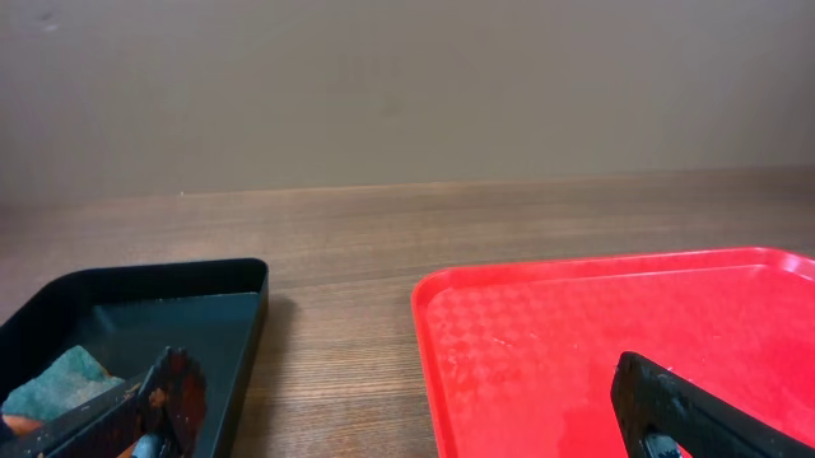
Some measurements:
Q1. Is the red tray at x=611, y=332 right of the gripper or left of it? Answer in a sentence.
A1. For the red tray at x=611, y=332, it's right.

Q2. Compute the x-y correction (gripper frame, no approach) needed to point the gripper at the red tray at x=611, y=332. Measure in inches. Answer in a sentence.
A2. To line the gripper up with the red tray at x=611, y=332 in its own frame, it should move 6.6 inches to the right and 6.0 inches down.

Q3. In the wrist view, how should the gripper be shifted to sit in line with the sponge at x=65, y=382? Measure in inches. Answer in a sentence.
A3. You'd go 8.6 inches to the left and 5.1 inches down.

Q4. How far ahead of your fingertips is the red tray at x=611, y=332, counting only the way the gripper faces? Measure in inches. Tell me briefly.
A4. 7.8 inches along the approach axis.

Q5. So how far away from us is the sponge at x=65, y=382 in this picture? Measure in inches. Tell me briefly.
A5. Roughly 10.3 inches from the viewpoint.

